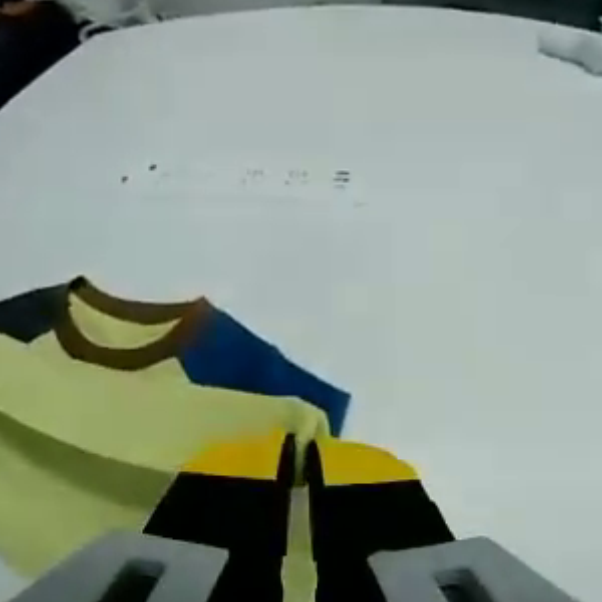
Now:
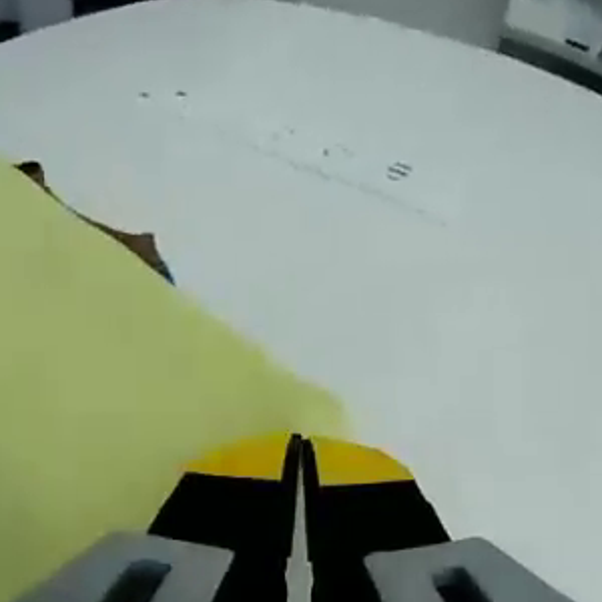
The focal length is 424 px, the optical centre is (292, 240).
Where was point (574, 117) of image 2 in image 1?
[465, 53]
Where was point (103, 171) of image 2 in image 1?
[140, 258]
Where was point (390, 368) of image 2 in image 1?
[387, 320]
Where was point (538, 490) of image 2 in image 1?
[496, 360]
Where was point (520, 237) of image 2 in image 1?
[443, 197]
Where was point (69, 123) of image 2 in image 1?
[81, 225]
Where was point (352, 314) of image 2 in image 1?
[353, 296]
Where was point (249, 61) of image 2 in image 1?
[187, 108]
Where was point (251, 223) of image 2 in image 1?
[266, 259]
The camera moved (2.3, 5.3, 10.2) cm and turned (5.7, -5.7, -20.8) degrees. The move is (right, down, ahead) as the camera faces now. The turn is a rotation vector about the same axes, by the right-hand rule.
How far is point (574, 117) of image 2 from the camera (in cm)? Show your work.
Same point in image 1: (465, 53)
Lens distortion: too large to triangulate
Estimated depth: about 44.9 cm
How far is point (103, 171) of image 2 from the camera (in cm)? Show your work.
Same point in image 1: (140, 258)
Lens distortion: too large to triangulate
Estimated depth: about 24.8 cm
